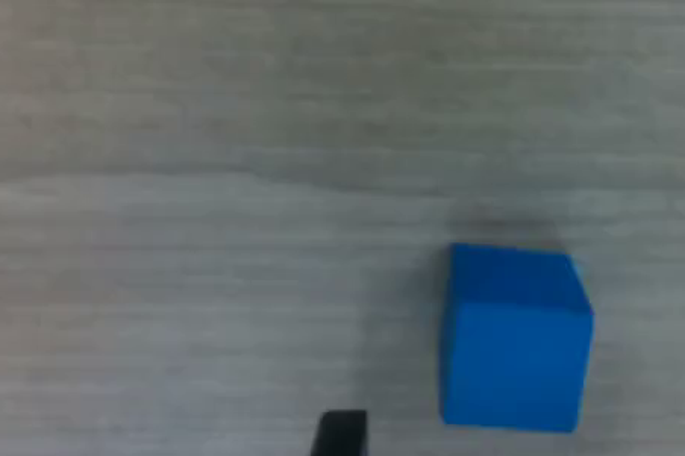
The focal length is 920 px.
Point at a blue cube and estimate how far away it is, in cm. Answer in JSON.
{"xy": [516, 335], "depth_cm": 16.8}
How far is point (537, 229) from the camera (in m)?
0.191
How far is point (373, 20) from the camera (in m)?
0.176
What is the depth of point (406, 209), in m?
0.188
